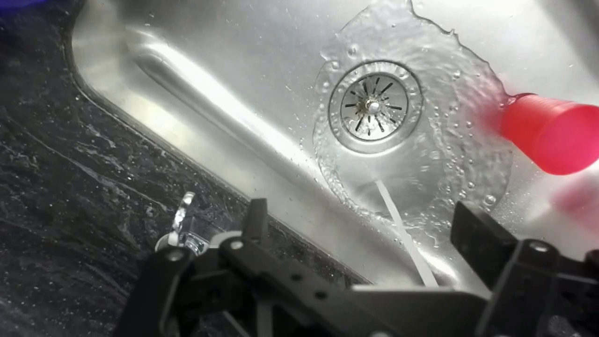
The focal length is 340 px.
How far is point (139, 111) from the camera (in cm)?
28.1
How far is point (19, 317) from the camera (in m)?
0.230
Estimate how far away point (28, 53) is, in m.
0.232
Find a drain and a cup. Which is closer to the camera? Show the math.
Drain: at (372, 107), depth ≈ 40.4 cm
Cup: at (552, 131), depth ≈ 34.5 cm
Compare the depths: 34.5 < 40.4
Closer: cup
